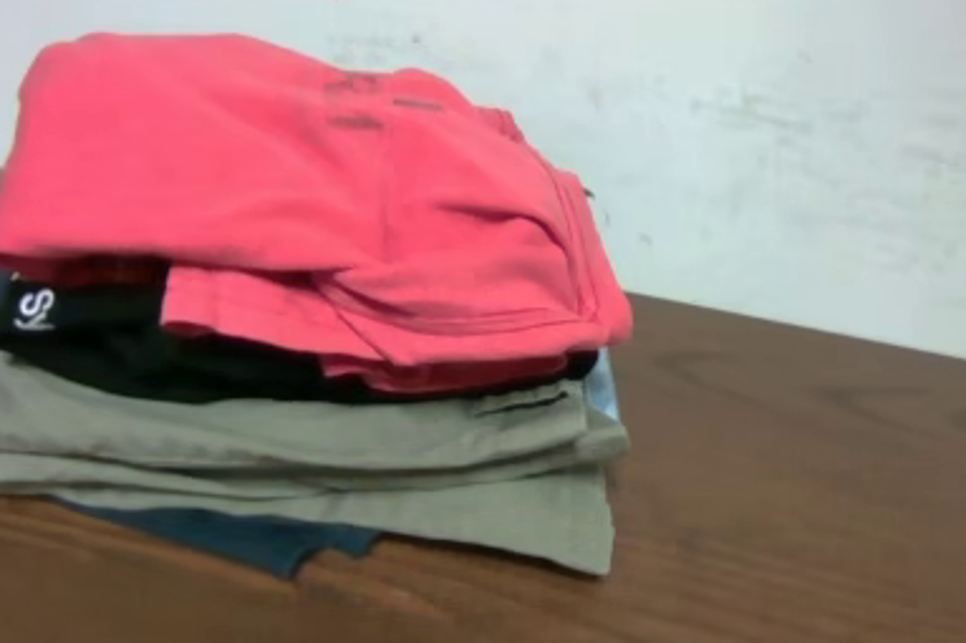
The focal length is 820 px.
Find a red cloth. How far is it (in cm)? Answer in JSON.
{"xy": [361, 223], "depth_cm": 30.2}
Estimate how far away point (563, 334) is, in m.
0.317
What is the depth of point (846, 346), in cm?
60.6
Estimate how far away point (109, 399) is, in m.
0.318
